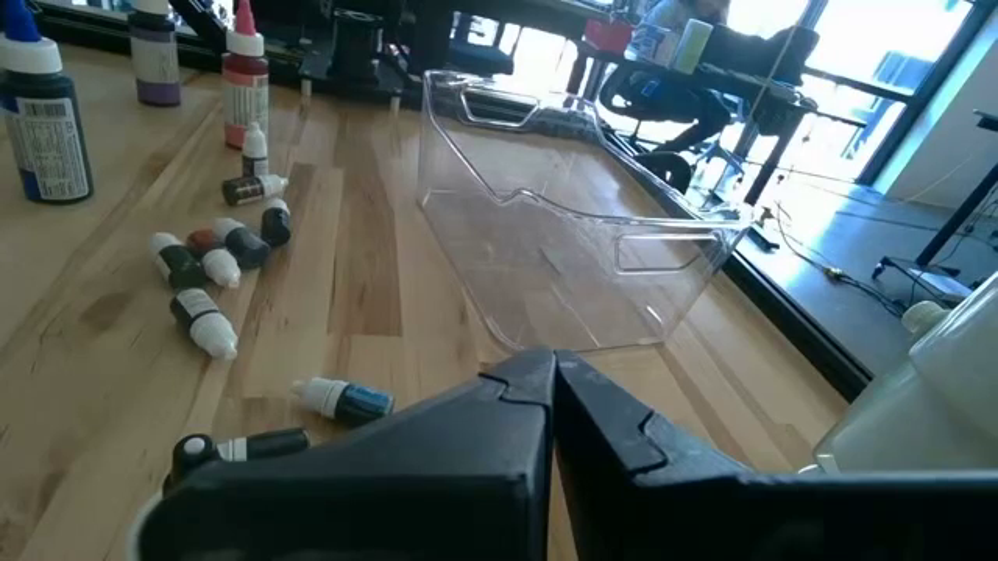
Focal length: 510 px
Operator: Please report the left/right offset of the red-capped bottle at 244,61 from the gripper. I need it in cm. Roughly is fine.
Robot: left: 23 cm
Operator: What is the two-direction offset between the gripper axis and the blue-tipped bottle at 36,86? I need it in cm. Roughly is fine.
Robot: left: 28 cm; up: 6 cm
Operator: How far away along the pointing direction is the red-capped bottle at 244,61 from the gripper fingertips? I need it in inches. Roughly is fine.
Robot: 14 in
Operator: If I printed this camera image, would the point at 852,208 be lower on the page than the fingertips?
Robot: no
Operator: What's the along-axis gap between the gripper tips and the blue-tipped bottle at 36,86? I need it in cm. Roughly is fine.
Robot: 21 cm
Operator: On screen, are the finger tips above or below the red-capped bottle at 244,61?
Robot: below
